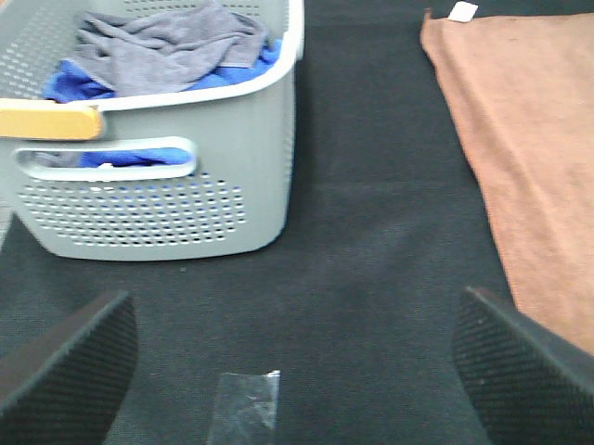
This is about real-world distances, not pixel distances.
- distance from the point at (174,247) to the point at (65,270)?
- 10.7 cm
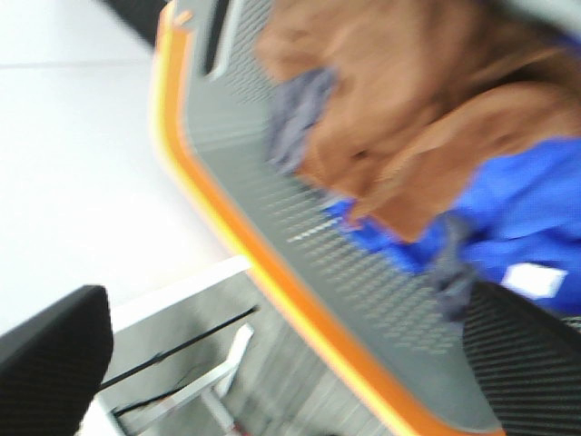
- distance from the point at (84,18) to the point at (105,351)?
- 81.4 cm
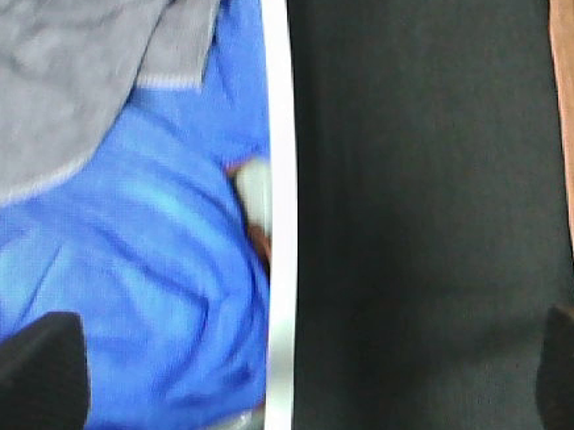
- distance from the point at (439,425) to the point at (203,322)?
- 16.9 cm
